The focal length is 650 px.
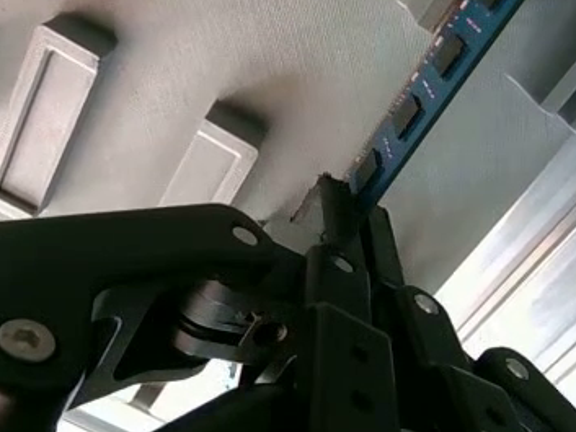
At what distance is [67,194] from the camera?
202mm

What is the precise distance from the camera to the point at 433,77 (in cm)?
14.4

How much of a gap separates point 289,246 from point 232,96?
65mm

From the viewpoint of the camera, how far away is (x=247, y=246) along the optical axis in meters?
0.116

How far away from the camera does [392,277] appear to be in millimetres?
138

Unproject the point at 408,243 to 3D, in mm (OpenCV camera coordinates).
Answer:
(37, 9, 201)

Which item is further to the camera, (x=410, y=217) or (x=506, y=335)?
(x=506, y=335)

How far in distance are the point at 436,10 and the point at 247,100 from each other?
5.7 centimetres

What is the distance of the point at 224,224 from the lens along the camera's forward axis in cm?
12.1

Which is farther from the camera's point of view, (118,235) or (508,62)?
(508,62)

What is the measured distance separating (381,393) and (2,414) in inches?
1.90

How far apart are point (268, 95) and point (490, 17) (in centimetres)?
6.7

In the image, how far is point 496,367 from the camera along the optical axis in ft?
0.385

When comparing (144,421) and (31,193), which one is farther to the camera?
(144,421)

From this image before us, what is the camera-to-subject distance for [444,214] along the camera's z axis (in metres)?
0.196

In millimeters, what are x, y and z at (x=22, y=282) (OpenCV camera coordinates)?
(-35, 9, 85)

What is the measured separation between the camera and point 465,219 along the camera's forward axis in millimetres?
196

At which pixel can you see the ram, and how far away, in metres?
(452, 35), 0.142 metres
